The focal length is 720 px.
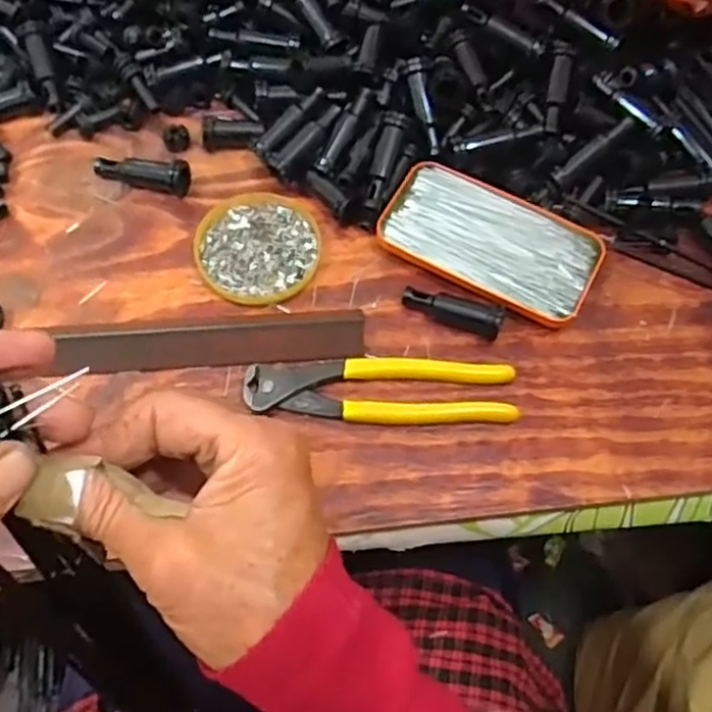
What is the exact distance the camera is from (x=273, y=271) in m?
0.486

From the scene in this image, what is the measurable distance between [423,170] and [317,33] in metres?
0.132

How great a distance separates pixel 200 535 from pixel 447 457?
22.9 cm

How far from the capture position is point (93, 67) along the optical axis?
0.539 m

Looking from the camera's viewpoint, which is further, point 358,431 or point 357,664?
point 358,431

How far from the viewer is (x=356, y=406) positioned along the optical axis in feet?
1.433

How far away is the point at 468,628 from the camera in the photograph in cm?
52.0

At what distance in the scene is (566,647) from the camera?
1125 mm

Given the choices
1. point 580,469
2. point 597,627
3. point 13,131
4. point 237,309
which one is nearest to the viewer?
point 580,469

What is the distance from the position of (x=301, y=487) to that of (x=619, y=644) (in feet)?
2.850

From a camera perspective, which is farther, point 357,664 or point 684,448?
point 684,448

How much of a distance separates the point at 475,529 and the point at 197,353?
20.6 centimetres

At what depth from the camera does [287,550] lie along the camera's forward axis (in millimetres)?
235

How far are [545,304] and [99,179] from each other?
0.328 metres

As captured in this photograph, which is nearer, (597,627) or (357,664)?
(357,664)

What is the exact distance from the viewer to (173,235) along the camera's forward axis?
0.503 m

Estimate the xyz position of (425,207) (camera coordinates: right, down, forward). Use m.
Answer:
(0.048, -0.103, 0.495)

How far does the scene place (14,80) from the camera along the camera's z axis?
533mm

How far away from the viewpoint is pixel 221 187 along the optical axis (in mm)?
523

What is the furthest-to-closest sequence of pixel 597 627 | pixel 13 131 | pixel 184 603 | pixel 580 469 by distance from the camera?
pixel 597 627 > pixel 13 131 > pixel 580 469 > pixel 184 603

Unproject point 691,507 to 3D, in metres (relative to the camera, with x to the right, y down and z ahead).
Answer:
(0.212, 0.096, 0.451)

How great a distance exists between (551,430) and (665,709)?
53.3 cm

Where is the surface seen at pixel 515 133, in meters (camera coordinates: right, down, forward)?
(0.112, -0.157, 0.503)
